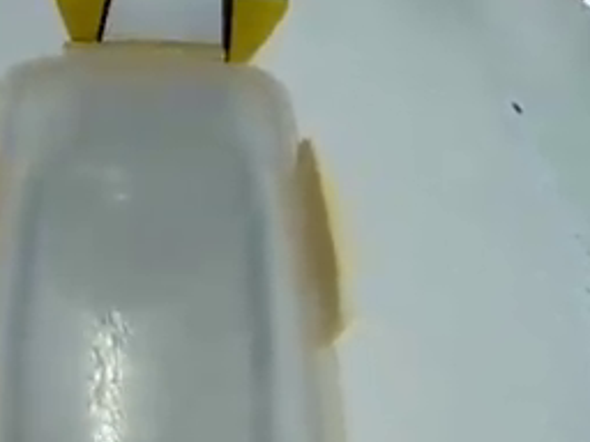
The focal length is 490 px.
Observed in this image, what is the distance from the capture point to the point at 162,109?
0.736 ft

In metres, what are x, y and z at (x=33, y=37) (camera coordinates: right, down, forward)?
(-0.146, -0.123, 0.257)

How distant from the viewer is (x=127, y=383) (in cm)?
15.7

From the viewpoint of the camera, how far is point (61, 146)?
20.2 centimetres

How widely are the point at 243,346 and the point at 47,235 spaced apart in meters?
0.090

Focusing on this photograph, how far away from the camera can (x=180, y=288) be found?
184 mm

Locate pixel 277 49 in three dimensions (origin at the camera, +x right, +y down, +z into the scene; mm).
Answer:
(-5, -114, 311)

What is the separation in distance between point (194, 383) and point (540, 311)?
0.747ft

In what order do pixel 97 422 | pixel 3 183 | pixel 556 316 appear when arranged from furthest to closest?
pixel 556 316 > pixel 3 183 > pixel 97 422

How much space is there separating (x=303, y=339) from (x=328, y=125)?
137 millimetres

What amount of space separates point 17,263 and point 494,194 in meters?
0.288

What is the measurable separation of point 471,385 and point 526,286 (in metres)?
0.088

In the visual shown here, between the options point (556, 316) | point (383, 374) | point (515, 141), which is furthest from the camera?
point (515, 141)

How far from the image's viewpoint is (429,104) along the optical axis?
338 mm

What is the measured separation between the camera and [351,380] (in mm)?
211

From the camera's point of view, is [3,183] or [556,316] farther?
[556,316]

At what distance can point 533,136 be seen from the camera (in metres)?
0.382

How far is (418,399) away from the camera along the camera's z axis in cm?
21.9

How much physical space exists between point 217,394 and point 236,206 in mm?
83

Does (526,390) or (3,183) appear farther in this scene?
(526,390)

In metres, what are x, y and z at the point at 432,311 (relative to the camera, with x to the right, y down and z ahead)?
(0.073, 0.043, 0.247)

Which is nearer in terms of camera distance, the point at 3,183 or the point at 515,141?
the point at 3,183

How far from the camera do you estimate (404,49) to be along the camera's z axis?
368 mm
